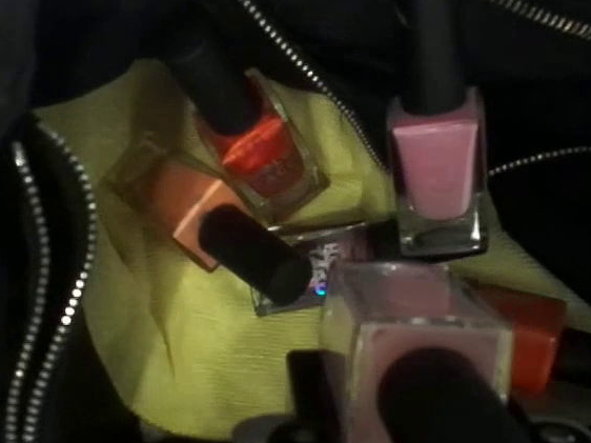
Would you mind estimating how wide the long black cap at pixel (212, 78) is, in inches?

0.6 in.

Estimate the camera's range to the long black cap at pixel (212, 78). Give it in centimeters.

21.0 cm.

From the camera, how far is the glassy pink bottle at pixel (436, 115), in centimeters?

21.7 cm.

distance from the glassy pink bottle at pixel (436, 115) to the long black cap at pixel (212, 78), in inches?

2.5 in.

